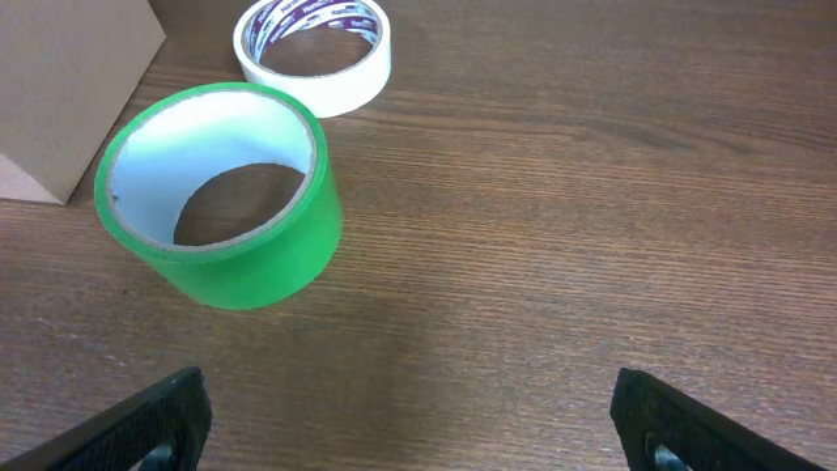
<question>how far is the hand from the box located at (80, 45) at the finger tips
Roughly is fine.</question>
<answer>Something like 24 cm.</answer>
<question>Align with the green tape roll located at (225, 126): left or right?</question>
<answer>It's left for the green tape roll located at (225, 126).</answer>
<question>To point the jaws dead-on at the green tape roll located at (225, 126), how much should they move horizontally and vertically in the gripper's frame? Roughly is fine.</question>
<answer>The in-plane displacement from the gripper axis to the green tape roll located at (225, 126) amounts to 9 cm to the left and 3 cm up.</answer>
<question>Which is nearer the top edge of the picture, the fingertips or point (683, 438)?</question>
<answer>The fingertips are closer to the top edge than point (683, 438).</answer>
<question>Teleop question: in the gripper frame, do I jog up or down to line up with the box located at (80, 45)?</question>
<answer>In the gripper's own frame, pointing straight at the box located at (80, 45) requires the gripper to move up.</answer>
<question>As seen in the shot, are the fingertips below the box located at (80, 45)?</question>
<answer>Yes.</answer>
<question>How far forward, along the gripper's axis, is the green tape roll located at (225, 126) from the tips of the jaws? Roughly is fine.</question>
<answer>Approximately 13 cm.</answer>
